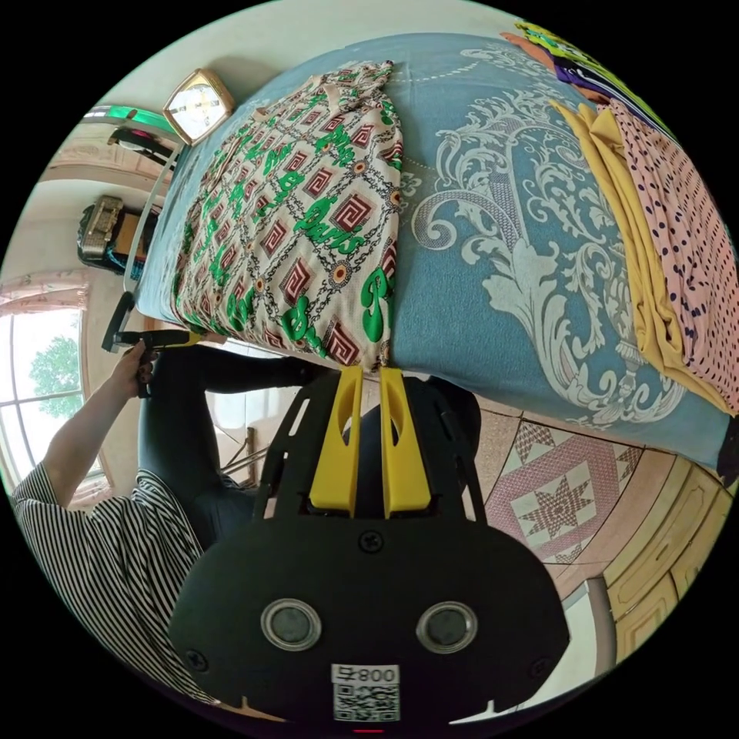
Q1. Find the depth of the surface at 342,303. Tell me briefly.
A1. Looks like 20.9cm.

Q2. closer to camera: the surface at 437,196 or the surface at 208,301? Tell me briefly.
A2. Should be the surface at 437,196.

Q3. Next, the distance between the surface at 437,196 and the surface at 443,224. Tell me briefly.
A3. 3.9cm

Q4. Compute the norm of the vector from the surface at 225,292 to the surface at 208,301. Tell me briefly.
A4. Looks like 6.4cm.

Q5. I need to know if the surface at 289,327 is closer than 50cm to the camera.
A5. Yes

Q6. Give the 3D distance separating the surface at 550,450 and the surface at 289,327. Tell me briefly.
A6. Looks like 97.0cm.

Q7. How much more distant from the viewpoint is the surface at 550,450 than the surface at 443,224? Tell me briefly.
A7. About 47.5cm further away.

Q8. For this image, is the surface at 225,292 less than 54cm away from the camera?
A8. Yes

